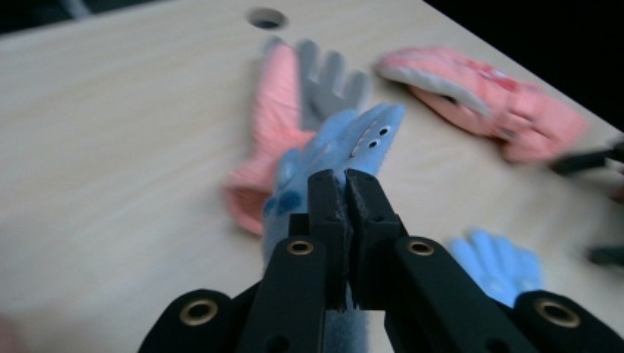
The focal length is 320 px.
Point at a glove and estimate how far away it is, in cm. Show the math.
Position in the image: (499, 106)
Endpoints: (410, 49), (563, 151)
Apparent span = sqrt((563 - 410)^2 + (151 - 49)^2) = 184 px
Physical span: about 17.6 cm
Depth = focal length * physical span / apparent span = 320 * 17.6 / 184 = 30.6 cm
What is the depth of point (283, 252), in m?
0.07
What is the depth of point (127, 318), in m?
0.20
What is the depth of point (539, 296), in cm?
5.9
